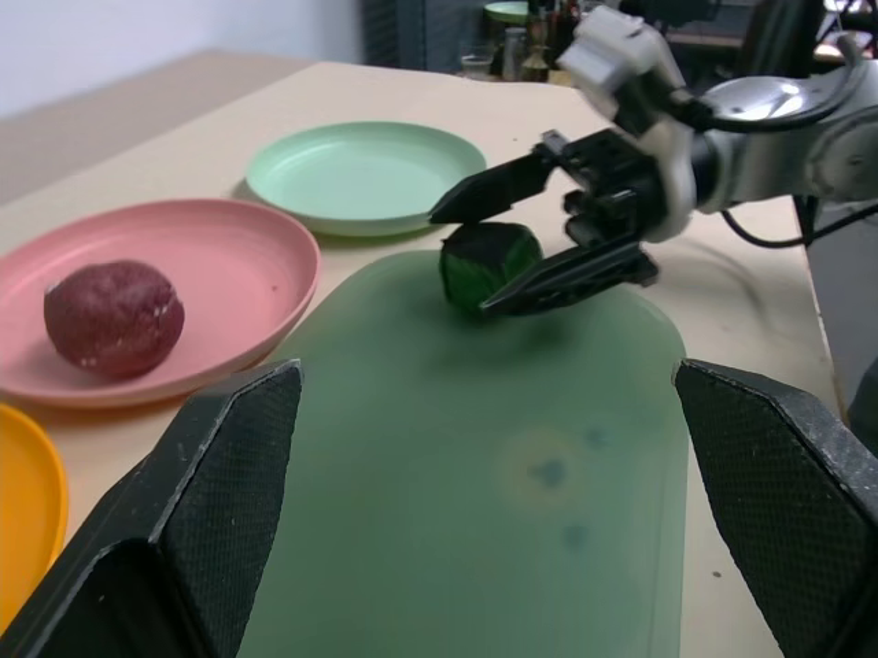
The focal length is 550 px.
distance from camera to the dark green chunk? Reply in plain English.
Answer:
Along the camera's viewing axis, the dark green chunk is 282 mm out.
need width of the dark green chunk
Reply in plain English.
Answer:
The breadth of the dark green chunk is about 54 mm.
